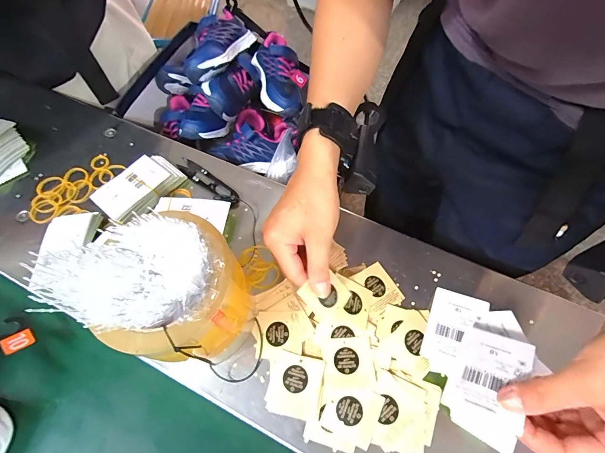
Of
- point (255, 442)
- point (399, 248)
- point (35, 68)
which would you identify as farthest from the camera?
point (35, 68)

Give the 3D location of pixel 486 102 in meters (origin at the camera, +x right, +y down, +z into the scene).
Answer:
(0.203, -0.138, 0.365)

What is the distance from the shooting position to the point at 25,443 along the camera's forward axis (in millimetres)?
310

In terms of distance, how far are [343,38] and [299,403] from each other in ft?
1.091

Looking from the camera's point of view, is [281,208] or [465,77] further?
[465,77]

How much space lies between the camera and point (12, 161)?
435 mm

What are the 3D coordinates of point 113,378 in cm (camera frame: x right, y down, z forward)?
(-18.5, 14.8, 32.3)

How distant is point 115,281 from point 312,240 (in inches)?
5.81

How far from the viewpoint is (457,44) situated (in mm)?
370

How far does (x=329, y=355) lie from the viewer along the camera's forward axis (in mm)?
306

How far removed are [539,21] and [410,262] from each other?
0.758 feet

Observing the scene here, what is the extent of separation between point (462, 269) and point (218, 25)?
1.638ft

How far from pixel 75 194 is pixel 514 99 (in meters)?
0.516

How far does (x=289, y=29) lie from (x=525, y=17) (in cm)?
174.6

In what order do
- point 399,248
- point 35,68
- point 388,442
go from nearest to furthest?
1. point 388,442
2. point 399,248
3. point 35,68

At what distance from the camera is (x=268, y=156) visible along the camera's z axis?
19.81 inches

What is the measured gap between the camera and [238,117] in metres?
0.576

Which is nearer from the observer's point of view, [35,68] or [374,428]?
[374,428]

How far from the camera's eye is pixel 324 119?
290 mm

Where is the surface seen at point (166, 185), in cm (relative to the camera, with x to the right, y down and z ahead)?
(-16.1, -4.9, 39.3)

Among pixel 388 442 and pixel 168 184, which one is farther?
pixel 168 184

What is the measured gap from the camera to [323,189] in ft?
0.921

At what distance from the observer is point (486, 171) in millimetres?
418
